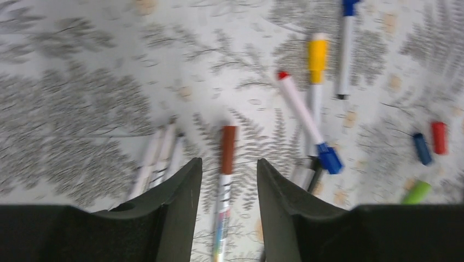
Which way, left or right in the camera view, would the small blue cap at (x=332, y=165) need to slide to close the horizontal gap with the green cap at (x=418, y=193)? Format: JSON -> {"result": "right"}
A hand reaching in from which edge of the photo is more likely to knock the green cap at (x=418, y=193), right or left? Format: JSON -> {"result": "right"}
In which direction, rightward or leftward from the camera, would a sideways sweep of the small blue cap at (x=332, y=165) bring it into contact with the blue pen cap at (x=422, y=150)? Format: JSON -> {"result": "rightward"}
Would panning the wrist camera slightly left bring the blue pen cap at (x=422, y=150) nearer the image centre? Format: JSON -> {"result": "no"}
